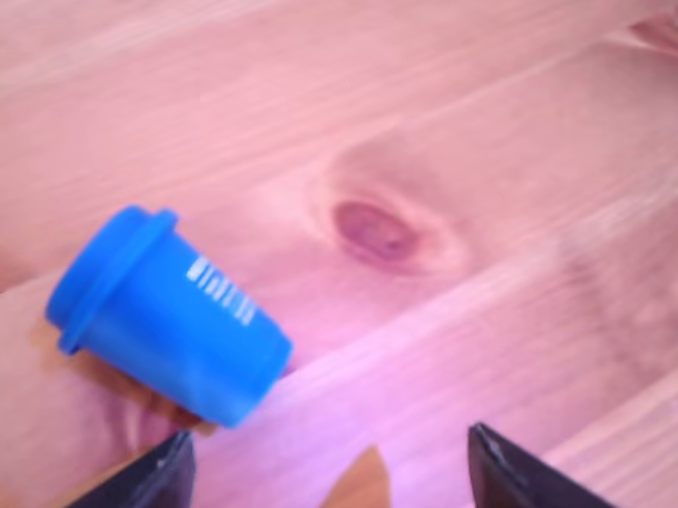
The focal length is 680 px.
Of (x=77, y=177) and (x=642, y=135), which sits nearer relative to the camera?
(x=77, y=177)

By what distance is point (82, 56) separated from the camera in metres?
0.17

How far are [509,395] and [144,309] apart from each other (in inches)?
3.73

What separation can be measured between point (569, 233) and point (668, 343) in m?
0.04

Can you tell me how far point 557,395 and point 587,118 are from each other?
0.08m

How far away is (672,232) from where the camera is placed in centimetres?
20.0

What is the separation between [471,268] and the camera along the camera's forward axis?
18.1cm

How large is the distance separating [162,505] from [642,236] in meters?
0.15

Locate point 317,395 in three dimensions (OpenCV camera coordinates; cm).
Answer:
(-0.5, 3.4, 16.0)

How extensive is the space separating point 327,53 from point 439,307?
0.252 ft

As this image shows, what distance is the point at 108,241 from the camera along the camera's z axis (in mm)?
124

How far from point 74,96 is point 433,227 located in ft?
0.32

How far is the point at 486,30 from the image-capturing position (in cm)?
20.9

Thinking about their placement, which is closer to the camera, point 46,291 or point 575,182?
point 46,291

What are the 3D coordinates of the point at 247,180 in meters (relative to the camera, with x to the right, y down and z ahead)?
(-0.023, -0.019, 0.174)

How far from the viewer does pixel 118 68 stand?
176mm

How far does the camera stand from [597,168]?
0.661 feet

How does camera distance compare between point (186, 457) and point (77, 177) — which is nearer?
point (186, 457)

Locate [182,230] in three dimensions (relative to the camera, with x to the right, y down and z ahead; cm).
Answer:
(-3.8, -0.6, 16.6)

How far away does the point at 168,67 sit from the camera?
18.0 centimetres

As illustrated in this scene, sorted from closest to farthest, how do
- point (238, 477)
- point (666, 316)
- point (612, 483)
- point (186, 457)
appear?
1. point (186, 457)
2. point (238, 477)
3. point (612, 483)
4. point (666, 316)

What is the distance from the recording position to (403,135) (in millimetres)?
190

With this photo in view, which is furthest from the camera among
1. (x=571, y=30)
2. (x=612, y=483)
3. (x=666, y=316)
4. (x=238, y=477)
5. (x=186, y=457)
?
(x=571, y=30)
